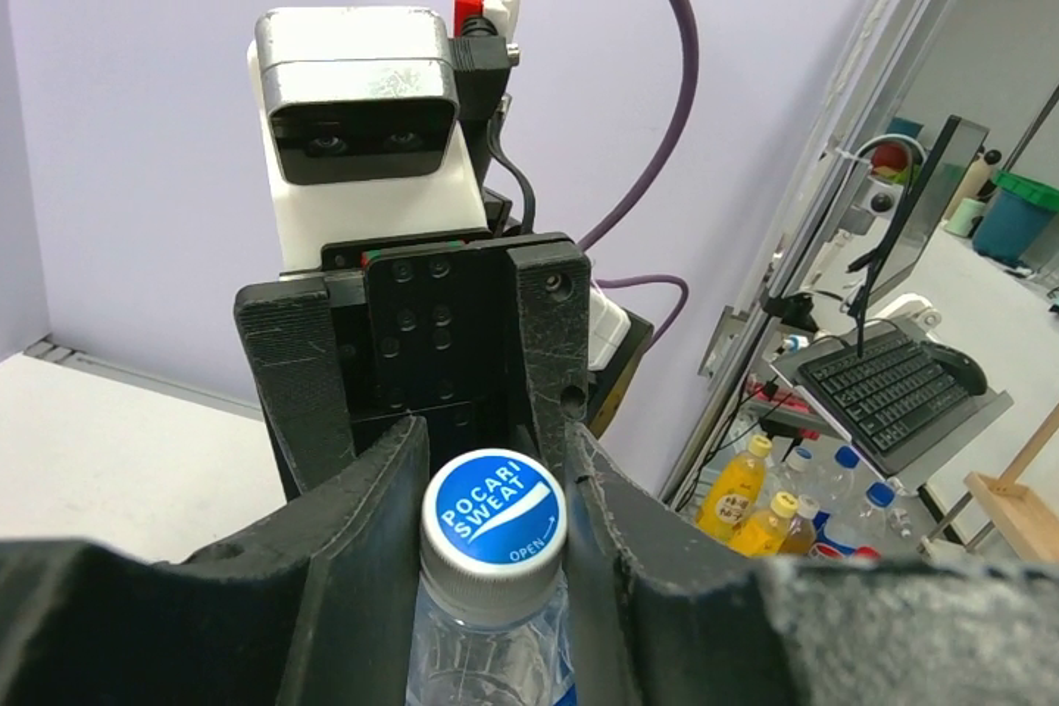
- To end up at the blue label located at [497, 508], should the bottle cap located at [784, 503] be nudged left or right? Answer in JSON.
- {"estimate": "left"}
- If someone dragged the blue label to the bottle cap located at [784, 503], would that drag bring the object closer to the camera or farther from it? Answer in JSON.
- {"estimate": "farther"}
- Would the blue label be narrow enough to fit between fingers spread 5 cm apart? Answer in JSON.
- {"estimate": true}
